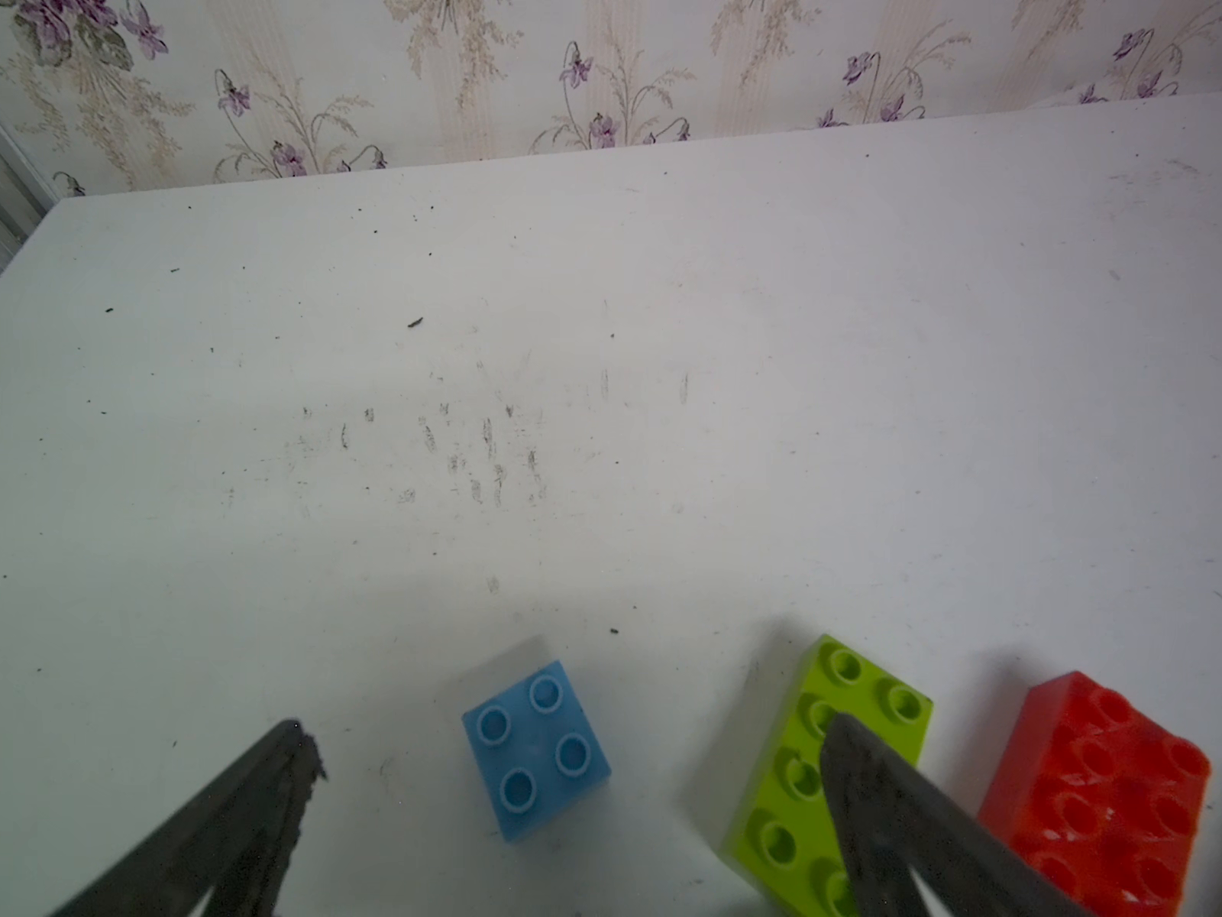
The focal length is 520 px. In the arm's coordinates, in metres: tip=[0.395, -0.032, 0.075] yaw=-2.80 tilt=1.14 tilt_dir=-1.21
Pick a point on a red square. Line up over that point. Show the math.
Red square: at (1097, 791)
Spot straight below the gripper: (577, 783)
Gap right in the picture ≈ 0.133 m
Gap up in the picture ≈ -0.002 m
Picture right, in the arm's axes = (cos(yaw), sin(yaw)) = (cos(-2.80), sin(-2.80)) = (-0.942, -0.335)
Picture up, in the arm's axes = (-sin(yaw), cos(yaw)) = (0.335, -0.942)
Move = gap right * picture right + gap up * picture up = 0.133 * (-0.942, -0.335) + (-0.002) * (0.335, -0.942) = (-0.126, -0.043) m
Target = tip + move = (0.395, -0.032) + (-0.126, -0.043) = (0.269, -0.075) m
Length of the move = sqrt((-0.126)^2 + (-0.043)^2) = 0.133 m
Already lined up (within 0.02 m)? 0.133 >= 0.02, so no
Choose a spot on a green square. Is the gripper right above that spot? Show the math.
Green square: at (781, 845)
Spot straight below the gripper: (577, 783)
Gap right in the picture ≈ 0.050 m
Gap up in the picture ≈ -0.012 m
Picture right, in the arm's axes = (cos(yaw), sin(yaw)) = (cos(-2.80), sin(-2.80)) = (-0.942, -0.335)
Picture up, in the arm's axes = (-sin(yaw), cos(yaw)) = (0.335, -0.942)
Move = gap right * picture right + gap up * picture up = 0.050 * (-0.942, -0.335) + (-0.012) * (0.335, -0.942) = (-0.051, -0.005) m
Target = tip + move = (0.395, -0.032) + (-0.051, -0.005) = (0.344, -0.037) m
Length of the move = sqrt((-0.051)^2 + (-0.005)^2) = 0.051 m
Lined up (within 0.02 m)? 0.051 >= 0.02, so no
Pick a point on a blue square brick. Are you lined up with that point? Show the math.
Blue square brick: at (531, 737)
Spot straight below the gripper: (577, 783)
Gap right in the picture ≈ -0.013 m
Gap up in the picture ≈ 0.011 m
Picture right, in the arm's axes = (cos(yaw), sin(yaw)) = (cos(-2.80), sin(-2.80)) = (-0.942, -0.335)
Picture up, in the arm's axes = (-sin(yaw), cos(yaw)) = (0.335, -0.942)
Move = gap right * picture right + gap up * picture up = -0.013 * (-0.942, -0.335) + 0.011 * (0.335, -0.942) = (0.016, -0.006) m
Target = tip + move = (0.395, -0.032) + (0.016, -0.006) = (0.411, -0.038) m
Length of the move = sqrt(0.016^2 + (-0.006)^2) = 0.017 m
Lined up (within 0.02 m)? 0.017 < 0.02, so yes
